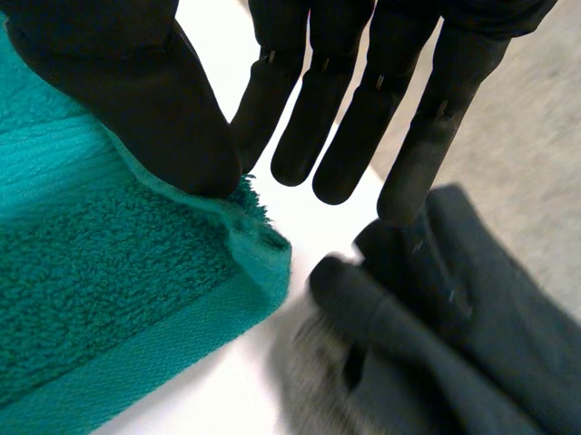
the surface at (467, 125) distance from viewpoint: 0.491 metres
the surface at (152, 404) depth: 0.156 metres
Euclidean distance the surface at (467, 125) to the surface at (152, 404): 0.499 metres
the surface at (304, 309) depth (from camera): 0.250 metres
